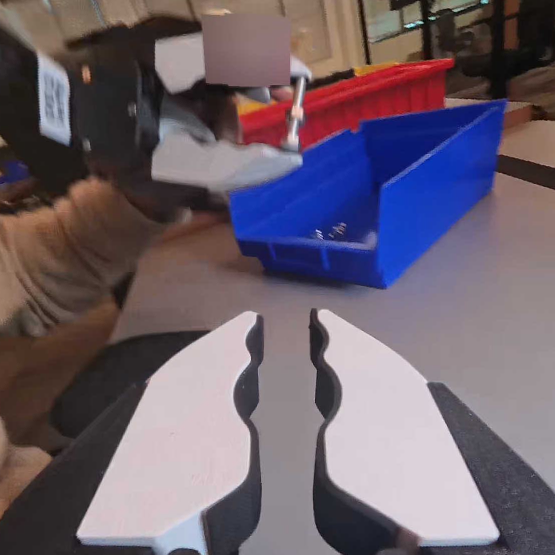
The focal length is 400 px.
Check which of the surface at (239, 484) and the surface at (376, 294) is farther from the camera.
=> the surface at (376, 294)
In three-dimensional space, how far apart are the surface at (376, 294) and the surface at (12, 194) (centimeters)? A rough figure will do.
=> 403 cm
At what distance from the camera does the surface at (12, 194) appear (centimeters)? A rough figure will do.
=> 362 cm
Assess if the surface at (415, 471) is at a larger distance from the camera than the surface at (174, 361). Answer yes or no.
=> no
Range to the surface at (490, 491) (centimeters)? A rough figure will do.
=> 6 cm
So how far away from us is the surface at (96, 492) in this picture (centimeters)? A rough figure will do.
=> 7 cm
